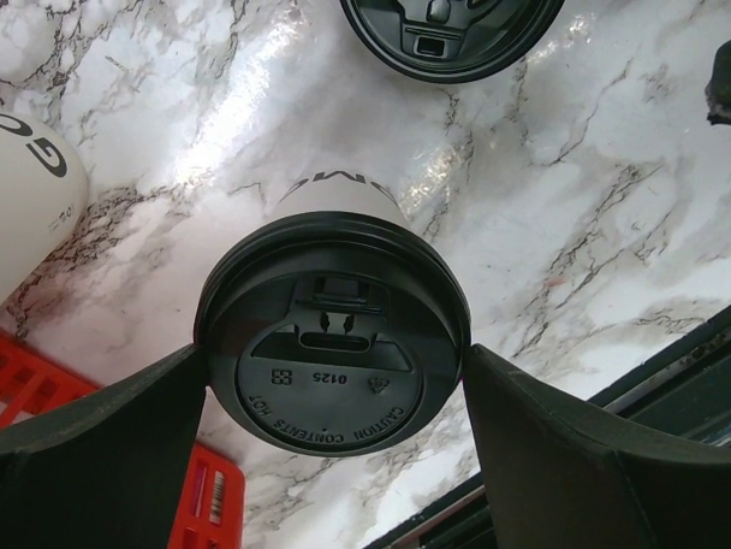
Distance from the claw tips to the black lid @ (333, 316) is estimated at two centimetres.
